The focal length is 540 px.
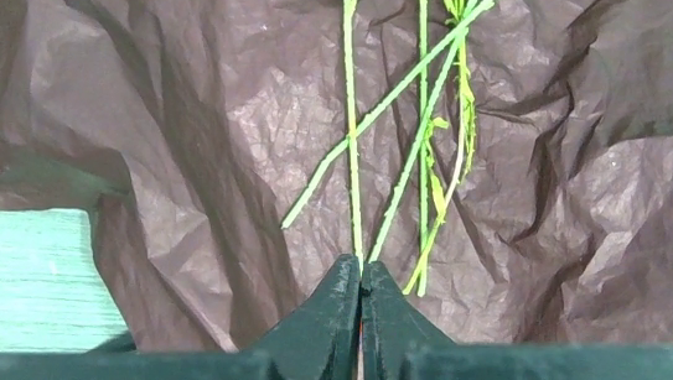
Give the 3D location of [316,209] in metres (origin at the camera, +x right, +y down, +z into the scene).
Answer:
(-0.013, 0.013, 0.362)

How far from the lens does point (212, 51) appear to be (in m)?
0.332

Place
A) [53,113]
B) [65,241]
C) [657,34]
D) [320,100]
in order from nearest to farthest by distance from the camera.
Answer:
1. [53,113]
2. [65,241]
3. [320,100]
4. [657,34]

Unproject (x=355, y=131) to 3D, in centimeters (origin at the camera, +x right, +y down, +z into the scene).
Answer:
(1.3, -3.9, 36.0)

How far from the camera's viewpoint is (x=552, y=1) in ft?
1.342

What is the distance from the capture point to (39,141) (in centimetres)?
25.5

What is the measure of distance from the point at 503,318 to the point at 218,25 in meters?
0.285

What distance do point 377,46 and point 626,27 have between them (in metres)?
0.197

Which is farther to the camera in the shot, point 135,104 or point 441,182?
point 441,182

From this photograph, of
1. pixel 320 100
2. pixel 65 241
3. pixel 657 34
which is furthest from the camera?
pixel 657 34

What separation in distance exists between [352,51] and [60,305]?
9.45 inches

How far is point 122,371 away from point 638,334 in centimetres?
37.4

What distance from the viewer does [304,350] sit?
0.080 meters

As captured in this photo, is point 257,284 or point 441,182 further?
point 441,182

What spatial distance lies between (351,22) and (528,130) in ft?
0.497

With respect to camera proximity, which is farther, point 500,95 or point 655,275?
point 500,95

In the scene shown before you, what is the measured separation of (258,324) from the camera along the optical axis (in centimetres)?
29.7

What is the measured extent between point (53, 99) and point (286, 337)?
21.0 centimetres

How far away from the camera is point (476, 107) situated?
39.3cm

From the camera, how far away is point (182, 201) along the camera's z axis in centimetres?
26.7

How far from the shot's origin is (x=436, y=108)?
0.385 metres

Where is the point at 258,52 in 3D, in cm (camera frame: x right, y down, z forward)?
(-4.9, -8.7, 34.6)

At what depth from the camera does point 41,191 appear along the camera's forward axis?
304 mm
